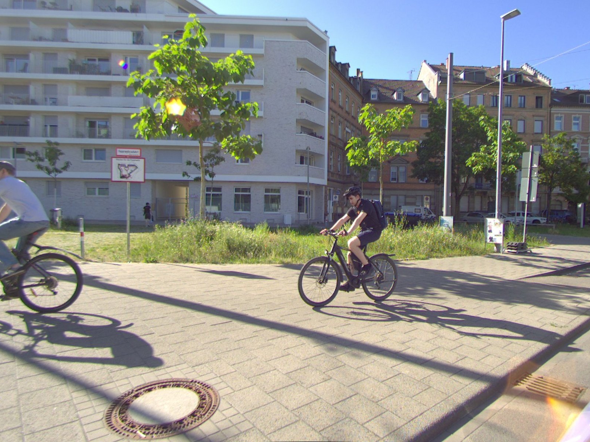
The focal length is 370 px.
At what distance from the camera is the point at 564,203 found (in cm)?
4942

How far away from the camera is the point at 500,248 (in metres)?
13.3

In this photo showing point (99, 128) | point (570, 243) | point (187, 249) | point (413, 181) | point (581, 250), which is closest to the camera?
point (187, 249)

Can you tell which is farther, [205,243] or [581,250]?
[581,250]

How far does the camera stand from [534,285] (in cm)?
729

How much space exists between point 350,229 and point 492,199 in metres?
53.6

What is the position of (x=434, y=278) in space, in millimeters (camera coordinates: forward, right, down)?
(7576, 2940, 1157)

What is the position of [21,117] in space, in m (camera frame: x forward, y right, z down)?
(35.05, -25.34, -9.24)

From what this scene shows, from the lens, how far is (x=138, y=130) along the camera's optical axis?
1112cm

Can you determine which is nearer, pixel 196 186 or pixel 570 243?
pixel 570 243

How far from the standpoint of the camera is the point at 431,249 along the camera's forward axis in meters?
11.6

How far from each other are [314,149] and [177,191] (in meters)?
16.8

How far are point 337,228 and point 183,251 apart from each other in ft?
18.1

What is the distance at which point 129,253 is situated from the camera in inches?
367

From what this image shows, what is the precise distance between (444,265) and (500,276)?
1.41 metres

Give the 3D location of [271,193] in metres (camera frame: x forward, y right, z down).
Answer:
(34.89, -2.22, -2.54)

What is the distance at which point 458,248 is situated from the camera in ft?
40.5

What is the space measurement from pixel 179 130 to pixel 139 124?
1.27 metres

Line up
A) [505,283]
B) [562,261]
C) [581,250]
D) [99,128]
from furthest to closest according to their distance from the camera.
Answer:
1. [99,128]
2. [581,250]
3. [562,261]
4. [505,283]

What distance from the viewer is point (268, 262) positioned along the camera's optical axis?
9.02 metres

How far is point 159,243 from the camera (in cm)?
1045

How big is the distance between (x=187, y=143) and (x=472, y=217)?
29538 mm

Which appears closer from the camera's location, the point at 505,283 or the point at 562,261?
the point at 505,283
